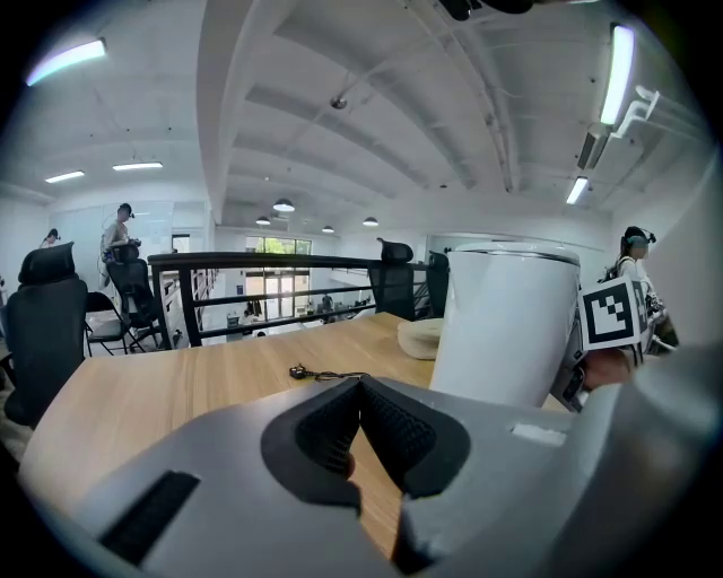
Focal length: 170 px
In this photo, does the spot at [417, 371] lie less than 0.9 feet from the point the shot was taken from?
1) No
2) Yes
1
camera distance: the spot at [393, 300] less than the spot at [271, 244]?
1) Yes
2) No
1
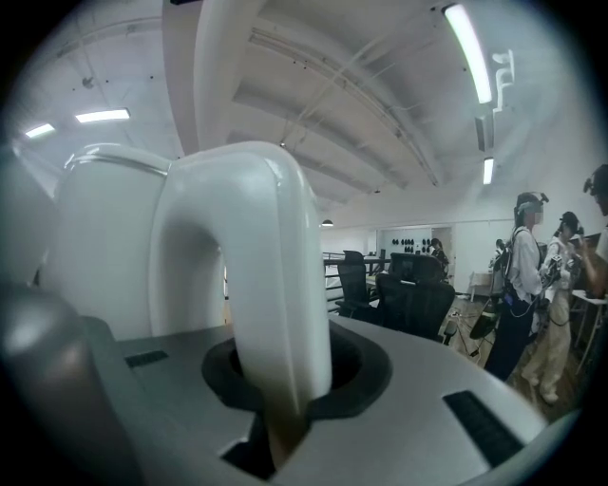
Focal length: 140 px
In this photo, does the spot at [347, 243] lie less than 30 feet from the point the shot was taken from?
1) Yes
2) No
1
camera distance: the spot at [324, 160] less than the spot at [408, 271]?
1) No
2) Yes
1
